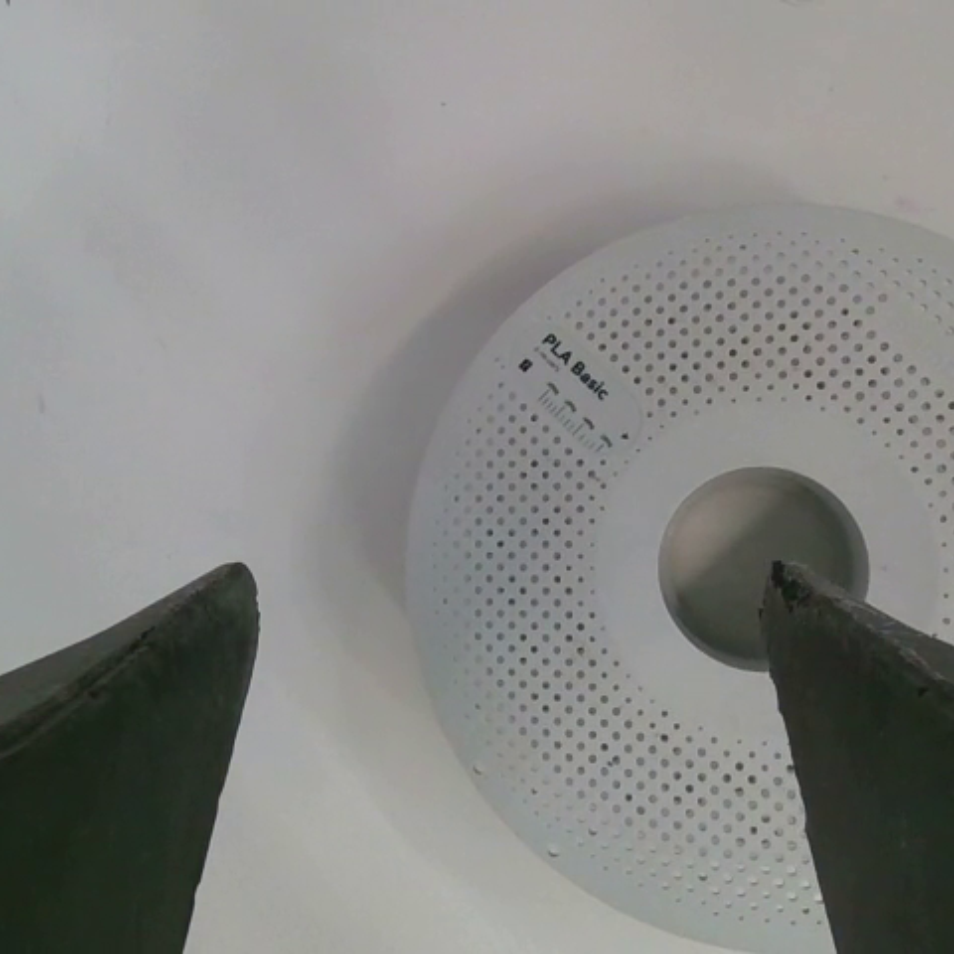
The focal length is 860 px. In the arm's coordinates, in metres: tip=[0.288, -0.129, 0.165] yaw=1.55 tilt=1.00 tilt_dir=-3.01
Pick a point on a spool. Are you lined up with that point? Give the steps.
Spool: at (784, 386)
Going straight down, the gripper lands at: (587, 576)
Error right in the picture: about 0.055 m
Error up in the picture: about 0.050 m
Picture right, in the arm's axes = (cos(yaw), sin(yaw)) = (cos(1.55), sin(1.55)) = (0.021, 1.000)
Picture up, in the arm's axes = (-sin(yaw), cos(yaw)) = (-1.000, 0.021)
Move = error right * picture right + error up * picture up = 0.055 * (0.021, 1.000) + 0.050 * (-1.000, 0.021) = (-0.049, 0.056) m
New position = tip + move = (0.288, -0.129) + (-0.049, 0.056) = (0.239, -0.073) m
Distance to move = sqrt((-0.049)^2 + 0.056^2) = 0.074 m
Lined up (within 0.02 m)? 0.074 >= 0.02, so no
